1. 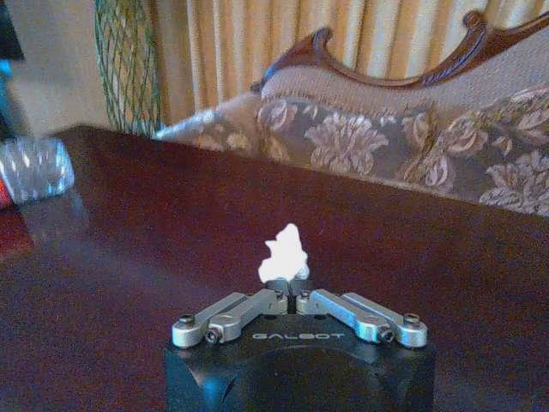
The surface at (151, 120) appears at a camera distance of 2.03 m.
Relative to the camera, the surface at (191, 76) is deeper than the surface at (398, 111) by 1.09 m.
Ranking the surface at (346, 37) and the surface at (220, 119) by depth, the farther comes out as the surface at (346, 37).
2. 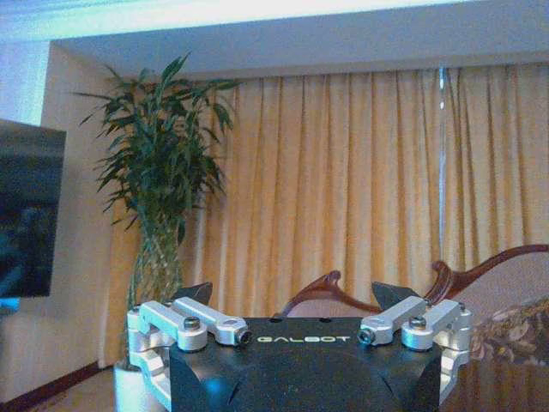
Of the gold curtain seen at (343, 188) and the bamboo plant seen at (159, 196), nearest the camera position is the bamboo plant.
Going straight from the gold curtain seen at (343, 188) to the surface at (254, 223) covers 0.71 m.
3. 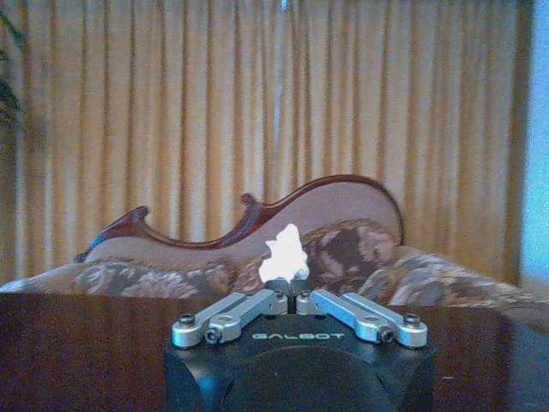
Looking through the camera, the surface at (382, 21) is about 2.23 m away.
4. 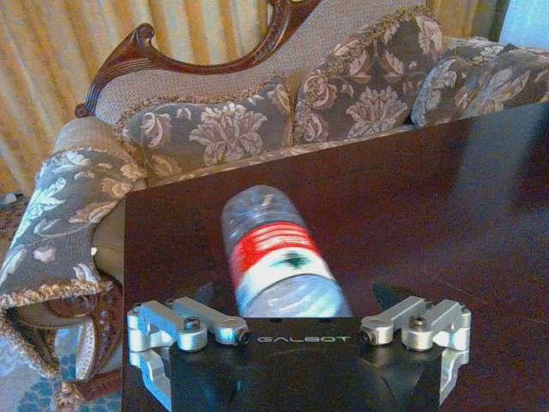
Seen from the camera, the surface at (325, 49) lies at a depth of 1.49 m.
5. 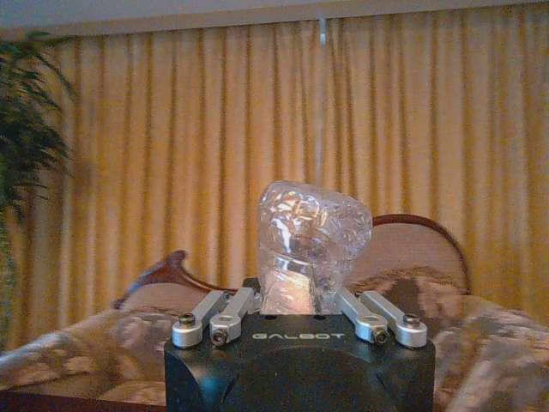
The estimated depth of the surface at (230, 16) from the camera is 2.04 m.
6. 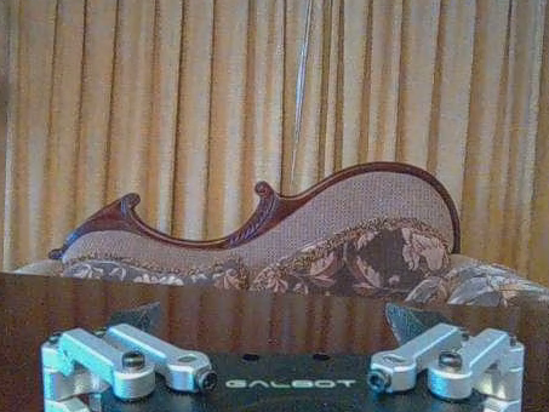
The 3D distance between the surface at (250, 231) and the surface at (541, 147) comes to 1.62 m.
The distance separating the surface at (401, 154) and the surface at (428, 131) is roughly 0.18 m.
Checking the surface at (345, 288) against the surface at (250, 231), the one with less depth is the surface at (345, 288).
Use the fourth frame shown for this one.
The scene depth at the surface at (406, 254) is 0.30 m.
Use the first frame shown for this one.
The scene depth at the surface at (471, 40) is 1.26 m.
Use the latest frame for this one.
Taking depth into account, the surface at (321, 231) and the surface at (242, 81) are 1.01 m apart.
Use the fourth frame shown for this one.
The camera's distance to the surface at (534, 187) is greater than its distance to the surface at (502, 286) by 0.11 m.
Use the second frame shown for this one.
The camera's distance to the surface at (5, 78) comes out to 2.17 m.
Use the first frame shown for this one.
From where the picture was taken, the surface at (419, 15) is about 1.70 m away.
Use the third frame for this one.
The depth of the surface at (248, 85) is 2.23 m.
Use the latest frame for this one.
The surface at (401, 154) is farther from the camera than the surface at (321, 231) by 0.62 m.
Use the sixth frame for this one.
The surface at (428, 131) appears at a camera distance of 2.51 m.
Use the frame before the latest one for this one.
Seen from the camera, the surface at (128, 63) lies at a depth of 2.29 m.
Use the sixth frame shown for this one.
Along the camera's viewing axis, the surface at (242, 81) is 2.48 m out.
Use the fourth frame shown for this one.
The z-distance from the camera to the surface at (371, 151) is 0.47 m.
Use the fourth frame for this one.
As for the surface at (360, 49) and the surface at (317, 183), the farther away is the surface at (360, 49).
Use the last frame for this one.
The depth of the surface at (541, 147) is 2.50 m.
